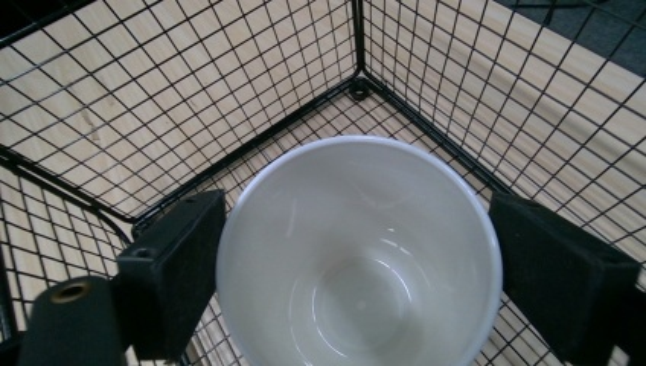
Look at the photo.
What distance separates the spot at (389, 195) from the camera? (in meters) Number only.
0.109
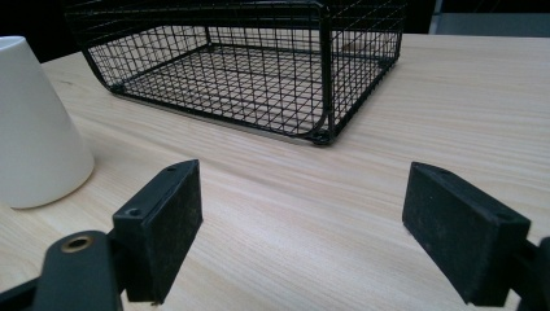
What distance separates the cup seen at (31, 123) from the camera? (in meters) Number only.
0.178
